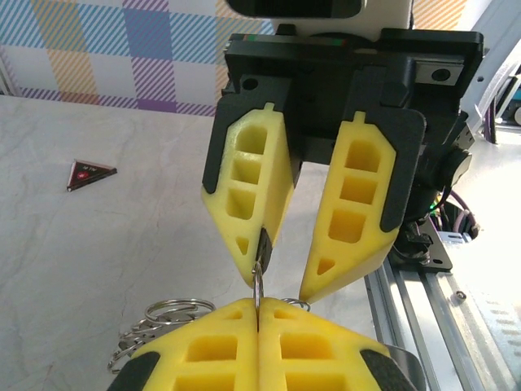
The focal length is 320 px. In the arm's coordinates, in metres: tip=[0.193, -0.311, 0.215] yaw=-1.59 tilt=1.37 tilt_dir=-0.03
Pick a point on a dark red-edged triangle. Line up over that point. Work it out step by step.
Dark red-edged triangle: at (85, 173)
Going straight down, the gripper lands: below the picture
Error right in the picture ~ -0.231 m
Error up in the picture ~ 0.324 m
Picture right, in the arm's axes = (cos(yaw), sin(yaw)) = (cos(-1.59), sin(-1.59)) = (-0.019, -1.000)
Picture up, in the arm's axes = (-sin(yaw), cos(yaw)) = (1.000, -0.019)
Move = error right * picture right + error up * picture up = -0.231 * (-0.019, -1.000) + 0.324 * (1.000, -0.019) = (0.328, 0.225) m
New position = tip + move = (0.193, -0.311) + (0.328, 0.225) = (0.521, -0.086) m
Length of the move = sqrt(0.328**2 + 0.225**2) = 0.398 m
Lined up before the move (within 0.02 m)? 0.398 >= 0.02, so no
